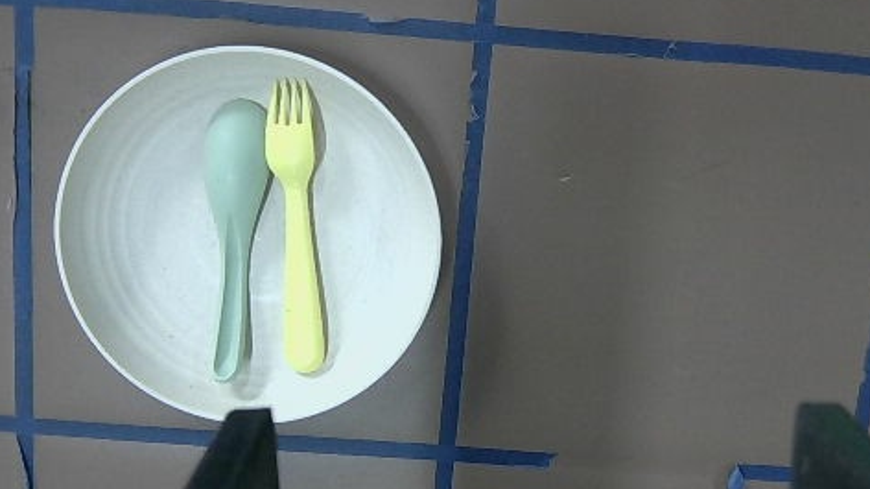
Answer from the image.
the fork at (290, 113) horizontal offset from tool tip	left by 11 cm
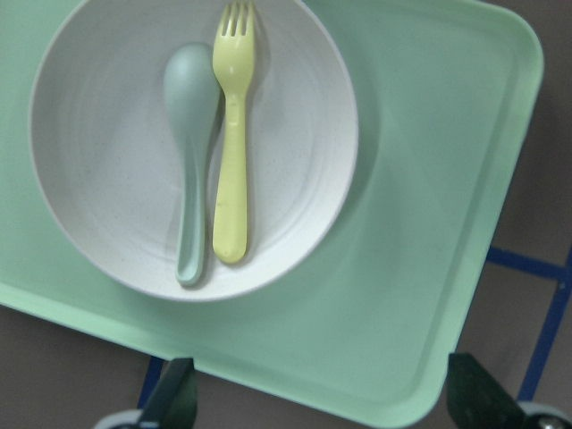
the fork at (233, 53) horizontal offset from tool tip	left by 5 cm
